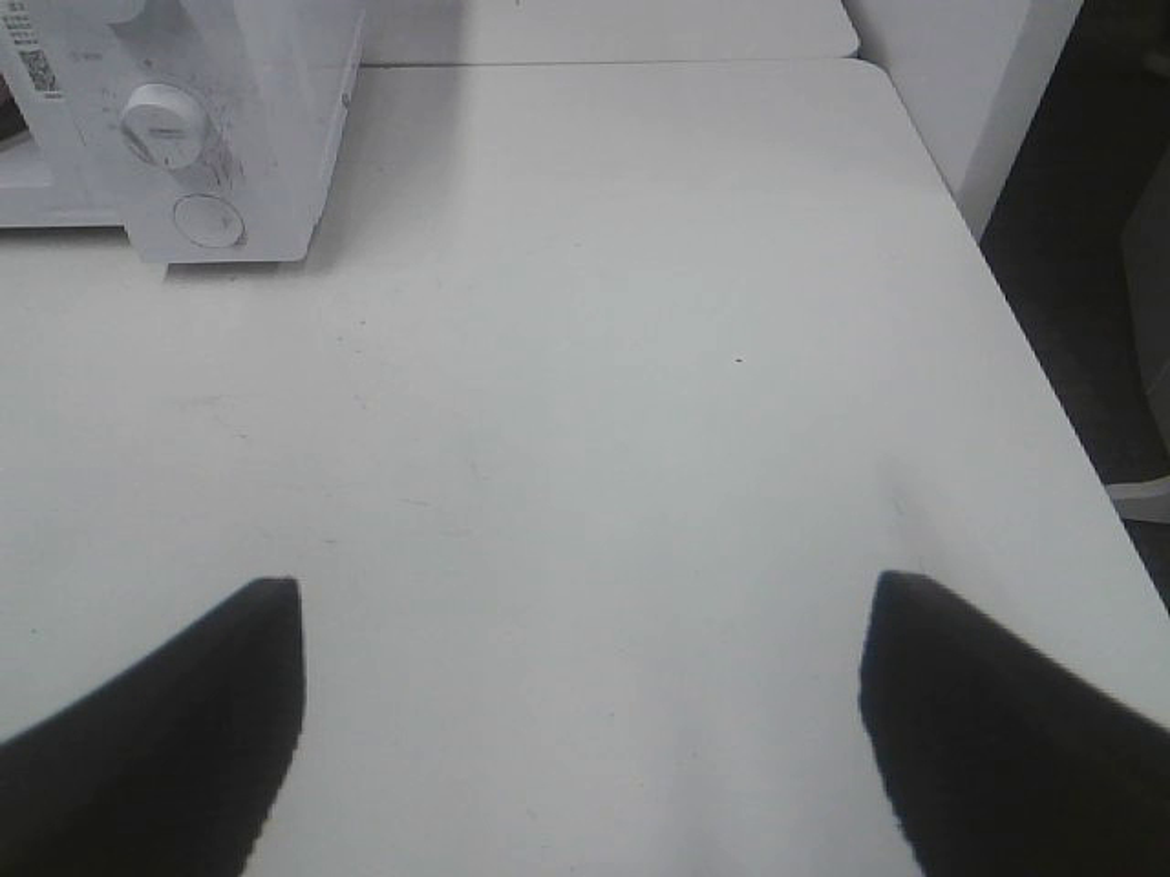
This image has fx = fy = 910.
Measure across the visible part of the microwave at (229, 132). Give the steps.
True size ≈ 18.1 cm
Edges: (30, 132), (342, 132)
Size in the image = 342 - 30 = 312 px
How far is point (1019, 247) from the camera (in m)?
1.717
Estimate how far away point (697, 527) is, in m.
0.423
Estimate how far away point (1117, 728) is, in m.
0.081
